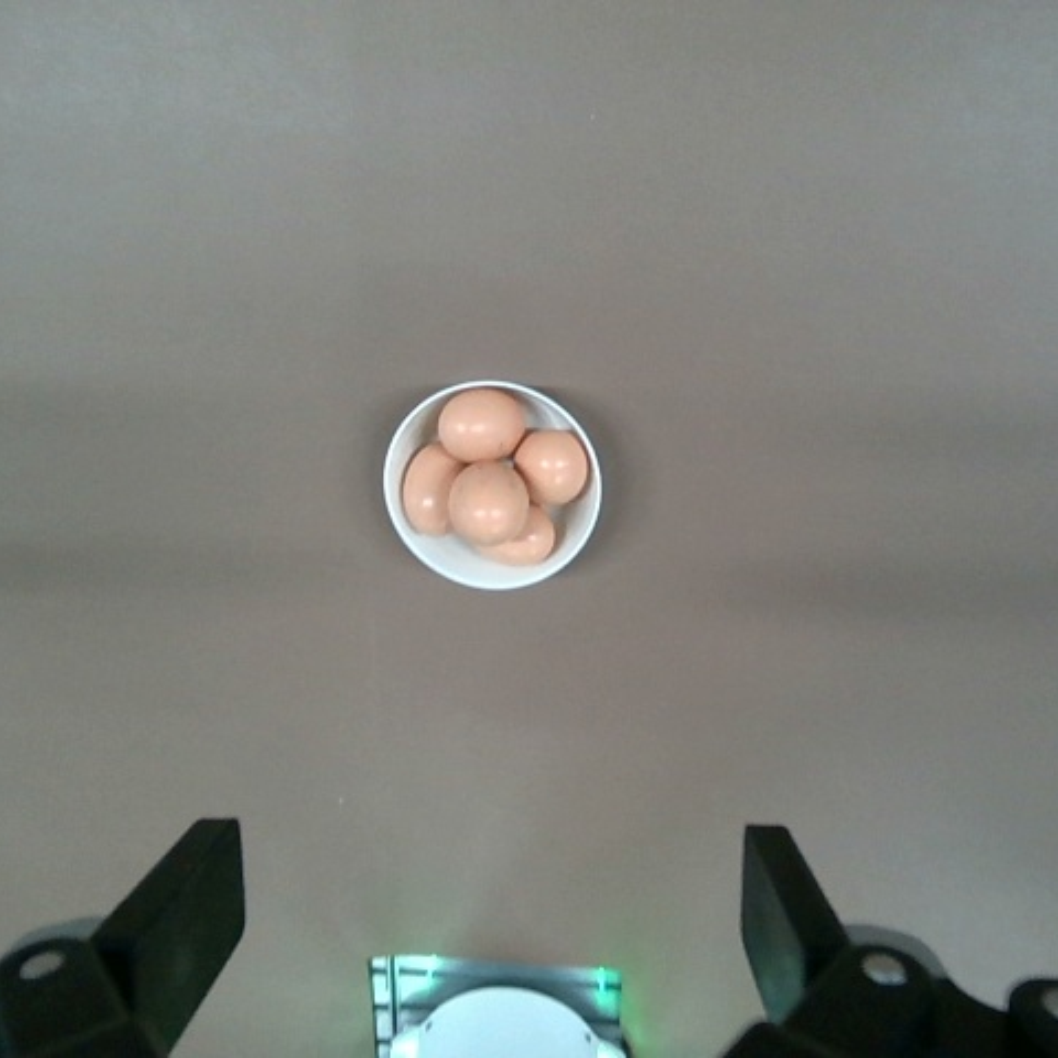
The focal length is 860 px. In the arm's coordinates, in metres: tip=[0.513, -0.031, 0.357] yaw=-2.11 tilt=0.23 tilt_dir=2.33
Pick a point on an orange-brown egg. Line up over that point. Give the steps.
Orange-brown egg: pixel (554, 463)
Going straight down, the gripper lands at: (567, 445)
Offset right in the picture ≈ -0.007 m
Offset up in the picture ≈ -0.009 m
Picture right, in the arm's axes = (cos(yaw), sin(yaw)) = (cos(-2.11), sin(-2.11)) = (-0.513, -0.858)
Picture up, in the arm's axes = (-sin(yaw), cos(yaw)) = (0.858, -0.513)
Move = offset right × picture right + offset up × picture up = -0.007 × (-0.513, -0.858) + (-0.009) × (0.858, -0.513) = (-0.004, 0.011) m
Goal = tip + move = (0.513, -0.031) + (-0.004, 0.011) = (0.509, -0.020) m
Length of the move = √((-0.004)² + 0.011²) = 0.012 m
Lined up before the move (within 0.02 m)? 0.012 < 0.02, so yes
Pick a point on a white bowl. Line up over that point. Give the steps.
White bowl: pixel (446, 556)
Going straight down, the gripper lands at: (567, 445)
Offset right in the picture ≈ -0.072 m
Offset up in the picture ≈ -0.067 m
Picture right, in the arm's axes = (cos(yaw), sin(yaw)) = (cos(-2.11), sin(-2.11)) = (-0.513, -0.858)
Picture up, in the arm's axes = (-sin(yaw), cos(yaw)) = (0.858, -0.513)
Move = offset right × picture right + offset up × picture up = -0.072 × (-0.513, -0.858) + (-0.067) × (0.858, -0.513) = (-0.021, 0.096) m
Goal = tip + move = (0.513, -0.031) + (-0.021, 0.096) = (0.492, 0.065) m
Length of the move = √((-0.021)² + 0.096²) = 0.098 m
Lined up before the move (within 0.02 m)? 0.098 ≥ 0.02, so no
